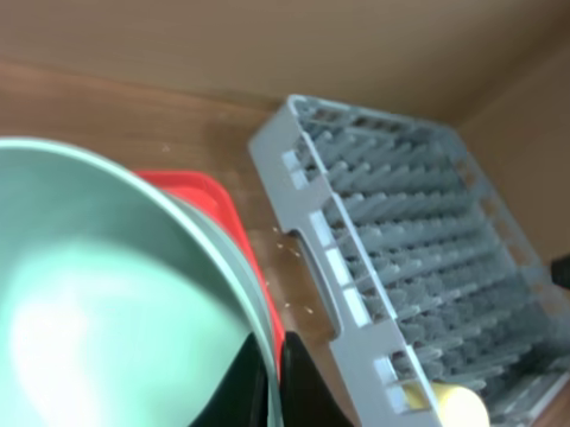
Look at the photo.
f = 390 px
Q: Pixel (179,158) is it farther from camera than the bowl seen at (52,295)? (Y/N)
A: Y
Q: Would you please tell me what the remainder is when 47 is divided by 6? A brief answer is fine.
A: The remainder is 5
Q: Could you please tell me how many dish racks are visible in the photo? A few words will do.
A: One dish rack
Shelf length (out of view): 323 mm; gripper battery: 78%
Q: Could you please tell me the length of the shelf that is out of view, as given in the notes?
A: 323 mm
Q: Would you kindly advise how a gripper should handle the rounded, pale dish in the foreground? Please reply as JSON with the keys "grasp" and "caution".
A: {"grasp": "Pinch the rim with one finger inside and one outside", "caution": "Grip gently and keep it steady so it does not slip"}
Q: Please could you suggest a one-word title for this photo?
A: Dishes
